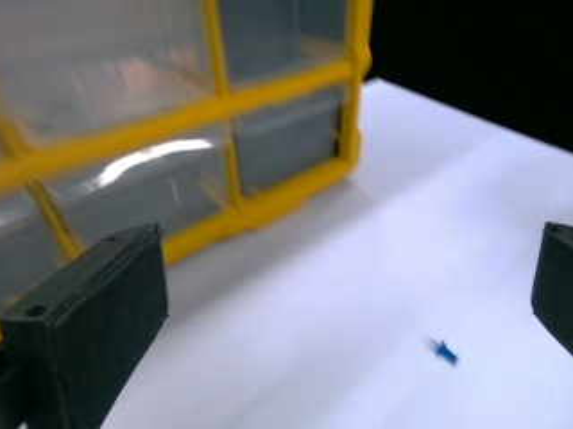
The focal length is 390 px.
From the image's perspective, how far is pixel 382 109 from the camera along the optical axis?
0.52 metres

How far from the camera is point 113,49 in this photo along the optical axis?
20.8 centimetres

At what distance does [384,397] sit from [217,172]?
0.621 feet

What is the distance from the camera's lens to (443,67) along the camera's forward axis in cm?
100.7

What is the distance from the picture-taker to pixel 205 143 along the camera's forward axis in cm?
26.0

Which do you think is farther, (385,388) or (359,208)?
(359,208)

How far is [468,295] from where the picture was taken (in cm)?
27.6

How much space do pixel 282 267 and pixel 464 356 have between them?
0.462 ft

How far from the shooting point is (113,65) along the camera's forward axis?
212 millimetres

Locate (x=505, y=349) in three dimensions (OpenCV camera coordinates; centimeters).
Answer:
(14.2, 8.8, 24.2)

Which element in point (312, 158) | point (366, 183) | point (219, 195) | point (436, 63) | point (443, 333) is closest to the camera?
point (443, 333)

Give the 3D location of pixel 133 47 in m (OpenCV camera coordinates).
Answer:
(-0.083, -0.091, 0.213)

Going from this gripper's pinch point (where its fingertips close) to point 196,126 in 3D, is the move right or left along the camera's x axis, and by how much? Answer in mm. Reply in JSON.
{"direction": "left", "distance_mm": 74}

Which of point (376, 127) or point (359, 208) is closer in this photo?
point (359, 208)

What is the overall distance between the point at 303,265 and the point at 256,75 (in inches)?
5.68

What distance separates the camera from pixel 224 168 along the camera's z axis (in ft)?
0.97

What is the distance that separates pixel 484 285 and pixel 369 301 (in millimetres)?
90

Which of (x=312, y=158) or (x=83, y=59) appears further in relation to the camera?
(x=312, y=158)

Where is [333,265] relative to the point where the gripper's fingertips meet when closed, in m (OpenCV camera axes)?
(0.021, 0.034, 0.191)

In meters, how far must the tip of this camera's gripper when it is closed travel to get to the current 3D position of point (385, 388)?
0.16

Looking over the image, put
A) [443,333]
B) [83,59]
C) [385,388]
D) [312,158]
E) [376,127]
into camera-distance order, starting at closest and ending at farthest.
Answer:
[83,59] → [385,388] → [443,333] → [312,158] → [376,127]

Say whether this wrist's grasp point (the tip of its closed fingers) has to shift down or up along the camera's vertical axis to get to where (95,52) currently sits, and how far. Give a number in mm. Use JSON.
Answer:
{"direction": "up", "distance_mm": 90}

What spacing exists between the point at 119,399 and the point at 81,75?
0.591ft

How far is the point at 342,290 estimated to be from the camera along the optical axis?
28.3cm

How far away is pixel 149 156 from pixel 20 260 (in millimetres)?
95

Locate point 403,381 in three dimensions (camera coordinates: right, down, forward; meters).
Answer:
(0.071, 0.101, 0.229)

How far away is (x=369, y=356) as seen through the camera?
0.796 feet
